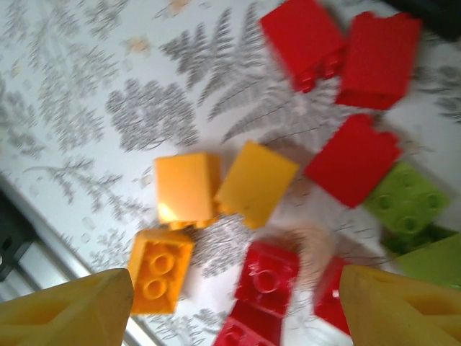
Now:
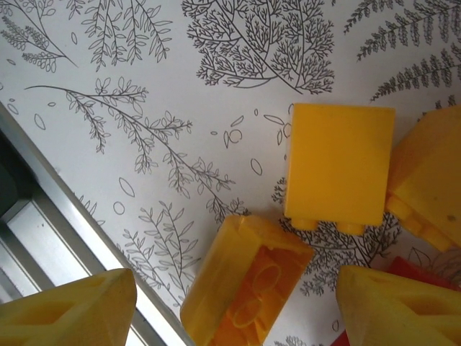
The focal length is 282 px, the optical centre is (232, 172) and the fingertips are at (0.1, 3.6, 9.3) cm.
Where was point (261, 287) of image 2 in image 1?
[160, 270]
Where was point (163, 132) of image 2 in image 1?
[106, 184]
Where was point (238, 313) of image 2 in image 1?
[148, 288]
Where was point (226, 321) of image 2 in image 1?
[140, 293]
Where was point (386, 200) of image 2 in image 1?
[215, 204]
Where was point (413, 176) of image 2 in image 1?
[222, 188]
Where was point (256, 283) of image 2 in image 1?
[154, 267]
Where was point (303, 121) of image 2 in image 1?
[160, 168]
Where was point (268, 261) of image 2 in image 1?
[159, 252]
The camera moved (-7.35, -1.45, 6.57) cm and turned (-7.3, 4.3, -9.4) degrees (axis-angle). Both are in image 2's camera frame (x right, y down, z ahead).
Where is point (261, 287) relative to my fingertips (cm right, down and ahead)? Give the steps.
Same point in image 1: (160, 270)
Lens distortion: small
With the camera's turn undone = (160, 270) rotated by (7.3, -4.3, 9.4) degrees = (128, 219)
Parallax in x = 128 − 261 = -133 px
Pixels from centre = 128 − 232 = -104 px
Depth = (focal length × move right − pixels from centre × move ahead) ÷ parallax = (282 × (-7.35) − (-104) × 6.57) ÷ (-133) = (-2072.7 − (-683.28)) ÷ (-133) = -1389.42 ÷ (-133) = 10.4 cm
Right of the camera = (x − centre x) × depth ÷ focal length = (261 − 232) × 10.4 ÷ 282 = 1.1 cm
Down from the camera = (y − centre y) × depth ÷ focal length = (287 − 172) × 10.4 ÷ 282 = 4.2 cm
From the fingertips = (right, down, depth) − fingertips = (1.1, 4.2, 10.4) − (0.1, 3.6, 9.3) = (1.0, 0.6, 1.1) cm
If I closed now, would that point be between the fingertips? maybe
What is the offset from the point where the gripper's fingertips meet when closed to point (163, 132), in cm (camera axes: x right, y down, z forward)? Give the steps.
Same point in image 1: (106, 184)
Lens distortion: small
With the camera's turn undone = (106, 184) rotated by (7.3, -4.3, 9.4) degrees = (81, 124)
Parallax in x = 81 − 163 = -82 px
Pixels from centre = 81 − 232 = -151 px
Depth = (focal length × move right − pixels from centre × move ahead) ÷ parallax = (282 × (-7.35) − (-151) × 6.57) ÷ (-82) = (-2072.7 − (-992.07)) ÷ (-82) = -1080.63 ÷ (-82) = 13.2 cm
Right of the camera = (x − centre x) × depth ÷ focal length = (163 − 232) × 13.2 ÷ 282 = -3.2 cm
Down from the camera = (y − centre y) × depth ÷ focal length = (132 − 172) × 13.2 ÷ 282 = -1.9 cm
From the fingertips = (right, down, depth) − fingertips = (-3.2, -1.9, 13.2) − (0.1, 3.6, 9.3) = (-3.3, -5.5, 3.9) cm
If I closed now, would that point be between the fingertips? no
